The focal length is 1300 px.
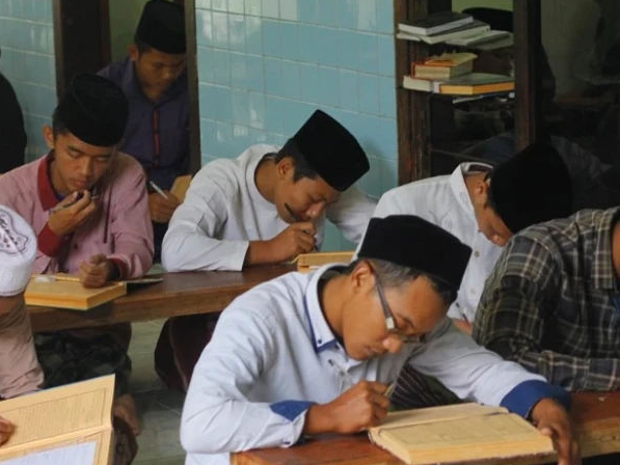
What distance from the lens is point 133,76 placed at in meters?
6.59

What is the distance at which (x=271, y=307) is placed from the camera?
109 inches

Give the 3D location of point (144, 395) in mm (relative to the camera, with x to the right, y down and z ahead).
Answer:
(-684, 678, 5423)

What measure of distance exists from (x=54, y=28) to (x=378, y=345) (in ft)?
20.3

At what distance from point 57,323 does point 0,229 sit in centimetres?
89

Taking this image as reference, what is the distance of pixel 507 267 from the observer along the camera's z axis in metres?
3.28

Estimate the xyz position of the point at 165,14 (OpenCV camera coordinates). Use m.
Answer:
(-0.71, -1.08, 6.46)

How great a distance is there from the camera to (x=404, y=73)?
522cm

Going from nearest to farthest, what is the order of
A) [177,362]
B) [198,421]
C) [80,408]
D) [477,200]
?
1. [198,421]
2. [80,408]
3. [477,200]
4. [177,362]

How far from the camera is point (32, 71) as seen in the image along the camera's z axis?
345 inches

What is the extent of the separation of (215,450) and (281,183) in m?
2.15

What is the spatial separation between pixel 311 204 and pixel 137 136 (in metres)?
2.37

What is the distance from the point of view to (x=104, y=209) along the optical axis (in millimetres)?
4653

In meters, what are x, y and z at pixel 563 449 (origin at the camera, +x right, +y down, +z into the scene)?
(0.51, 0.44, 2.63)

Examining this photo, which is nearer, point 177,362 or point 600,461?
point 600,461

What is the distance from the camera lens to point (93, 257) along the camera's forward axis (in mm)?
4230

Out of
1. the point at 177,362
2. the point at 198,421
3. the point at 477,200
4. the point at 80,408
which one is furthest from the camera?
the point at 177,362

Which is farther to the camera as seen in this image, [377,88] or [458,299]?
[377,88]

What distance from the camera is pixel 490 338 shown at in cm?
321

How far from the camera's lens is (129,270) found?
4.41m

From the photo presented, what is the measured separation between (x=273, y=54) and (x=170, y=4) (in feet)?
2.68

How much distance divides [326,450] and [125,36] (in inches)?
258
